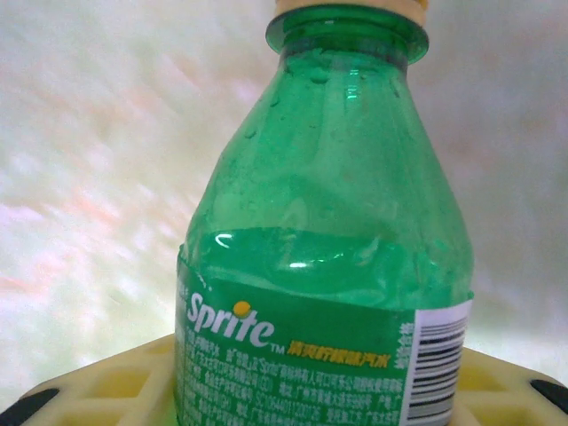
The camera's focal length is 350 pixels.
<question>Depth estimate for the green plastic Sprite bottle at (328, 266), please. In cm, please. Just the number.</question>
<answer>5.5</answer>
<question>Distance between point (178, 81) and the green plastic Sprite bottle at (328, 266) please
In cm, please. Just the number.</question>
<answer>16.0</answer>
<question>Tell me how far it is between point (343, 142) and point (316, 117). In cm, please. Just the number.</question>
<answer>0.8</answer>
